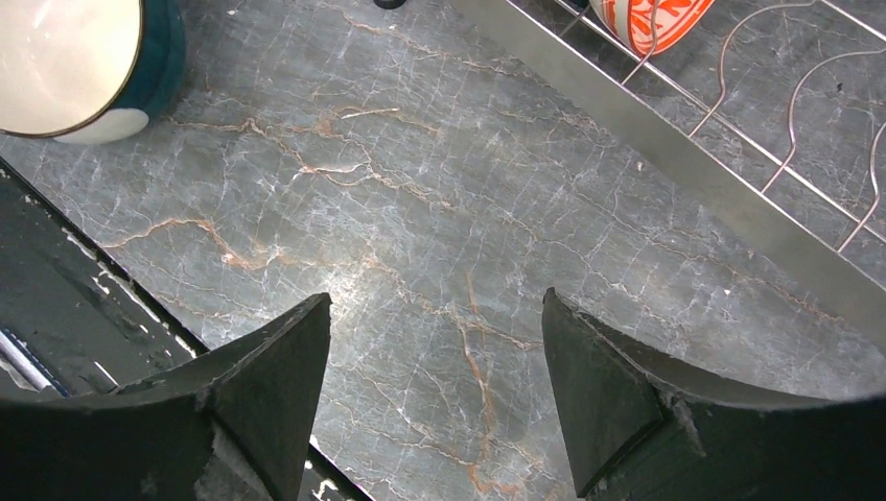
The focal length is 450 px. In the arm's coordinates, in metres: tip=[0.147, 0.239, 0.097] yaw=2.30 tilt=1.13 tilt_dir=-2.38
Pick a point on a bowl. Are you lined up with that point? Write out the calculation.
Bowl: at (90, 51)
Where the gripper would land if lowered vertically: (451, 324)
Error right in the image ≈ -0.179 m
Error up in the image ≈ 0.133 m
Image right, in the arm's axes = (cos(yaw), sin(yaw)) = (cos(2.30), sin(2.30)) = (-0.666, 0.746)
Image up, in the arm's axes = (-sin(yaw), cos(yaw)) = (-0.746, -0.666)
Move = error right × image right + error up × image up = -0.179 × (-0.666, 0.746) + 0.133 × (-0.746, -0.666) = (0.020, -0.222) m
Target = tip + move = (0.147, 0.239) + (0.020, -0.222) = (0.167, 0.017) m
Length of the move = √(0.020² + (-0.222)²) = 0.223 m
Lined up (within 0.02 m)? 0.223 ≥ 0.02, so no
